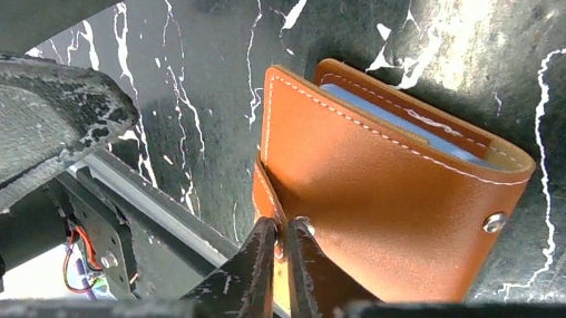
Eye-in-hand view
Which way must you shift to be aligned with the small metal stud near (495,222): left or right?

right

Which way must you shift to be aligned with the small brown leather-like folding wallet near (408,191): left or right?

right

